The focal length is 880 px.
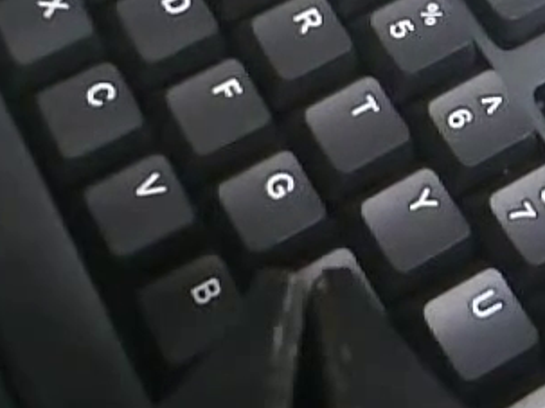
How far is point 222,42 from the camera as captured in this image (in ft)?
0.503

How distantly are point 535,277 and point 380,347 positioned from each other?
57 millimetres

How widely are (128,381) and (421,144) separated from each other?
0.200 ft

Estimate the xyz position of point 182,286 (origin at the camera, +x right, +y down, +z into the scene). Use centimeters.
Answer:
(-1.4, 1.3, 14.2)

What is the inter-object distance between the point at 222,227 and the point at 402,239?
29mm

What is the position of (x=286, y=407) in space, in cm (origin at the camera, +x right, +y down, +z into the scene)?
(0.1, 1.9, 8.4)

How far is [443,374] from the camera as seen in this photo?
0.139 metres

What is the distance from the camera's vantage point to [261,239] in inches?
5.64

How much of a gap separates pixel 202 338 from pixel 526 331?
0.165 ft

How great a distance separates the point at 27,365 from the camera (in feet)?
0.459

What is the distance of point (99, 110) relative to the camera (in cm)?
14.9

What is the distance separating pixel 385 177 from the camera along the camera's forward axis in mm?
148

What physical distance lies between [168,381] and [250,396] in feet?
0.188

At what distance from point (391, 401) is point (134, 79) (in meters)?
0.087

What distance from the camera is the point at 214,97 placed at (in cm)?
14.9

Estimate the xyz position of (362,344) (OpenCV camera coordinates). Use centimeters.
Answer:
(1.0, 1.5, 9.5)

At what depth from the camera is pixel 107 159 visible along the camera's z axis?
148 mm

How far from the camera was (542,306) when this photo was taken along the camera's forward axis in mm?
142
